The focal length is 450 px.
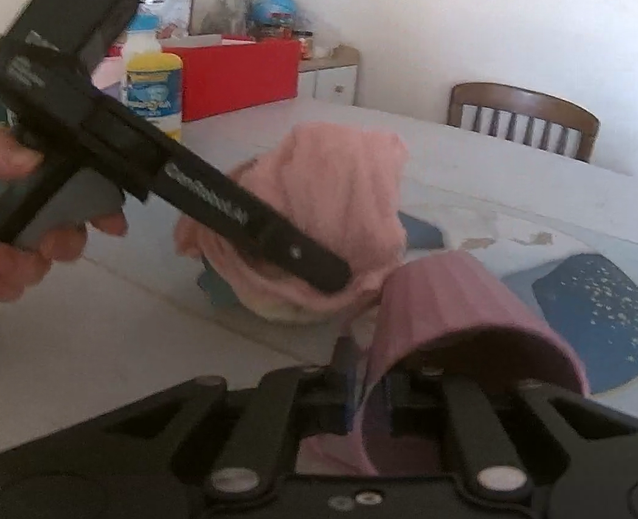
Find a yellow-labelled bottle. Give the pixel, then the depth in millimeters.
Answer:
(152, 84), 423 millimeters

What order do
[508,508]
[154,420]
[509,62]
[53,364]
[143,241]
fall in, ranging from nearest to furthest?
[508,508]
[154,420]
[53,364]
[143,241]
[509,62]

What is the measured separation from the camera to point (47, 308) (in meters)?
0.242

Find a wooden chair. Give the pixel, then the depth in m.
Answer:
(527,127), 1.208 m

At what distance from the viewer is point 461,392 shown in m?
0.084

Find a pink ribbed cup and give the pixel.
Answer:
[466, 310]

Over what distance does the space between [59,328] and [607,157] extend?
142.8 centimetres

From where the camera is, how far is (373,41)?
1.327 m

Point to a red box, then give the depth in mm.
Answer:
(241,72), 666 mm

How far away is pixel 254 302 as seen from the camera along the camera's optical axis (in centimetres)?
22.3

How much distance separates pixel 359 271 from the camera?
219 millimetres

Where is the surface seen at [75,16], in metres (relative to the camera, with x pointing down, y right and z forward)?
(-0.087, -0.093, 0.132)

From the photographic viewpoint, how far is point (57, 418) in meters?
0.174

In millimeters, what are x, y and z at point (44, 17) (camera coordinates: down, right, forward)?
(-86, -105, 127)

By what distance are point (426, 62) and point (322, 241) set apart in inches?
50.47

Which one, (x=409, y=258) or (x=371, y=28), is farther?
(x=371, y=28)

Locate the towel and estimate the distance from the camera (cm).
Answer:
[332,194], 20.2 cm

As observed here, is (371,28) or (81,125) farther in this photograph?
(371,28)

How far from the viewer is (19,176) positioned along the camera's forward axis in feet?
0.496

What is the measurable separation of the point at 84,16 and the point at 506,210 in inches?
15.40

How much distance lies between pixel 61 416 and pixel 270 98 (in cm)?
68.5

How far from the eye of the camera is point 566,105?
3.589ft
